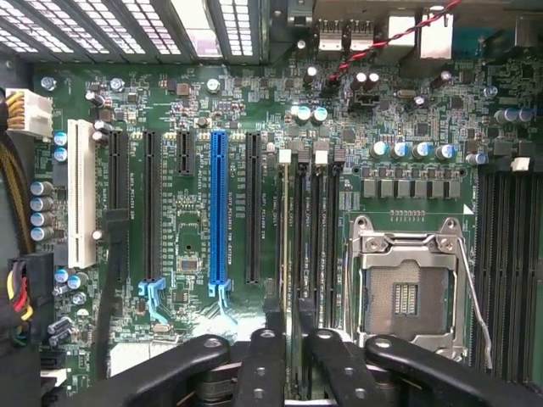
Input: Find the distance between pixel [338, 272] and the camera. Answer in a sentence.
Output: Pixel [338, 272] appears at a camera distance of 208 mm.
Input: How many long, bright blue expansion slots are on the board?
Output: One
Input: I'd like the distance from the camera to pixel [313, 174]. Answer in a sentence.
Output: The estimated depth of pixel [313, 174] from the camera is 203 mm.
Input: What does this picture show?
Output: A black robotic gripper reaches over a green computer motherboard with expansion slots, memory slots and a processor socket.
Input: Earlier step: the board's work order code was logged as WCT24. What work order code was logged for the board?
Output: WCT24
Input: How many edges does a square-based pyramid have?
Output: Eight edges
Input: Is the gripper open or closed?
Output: The gripper is closed or nearly closed.
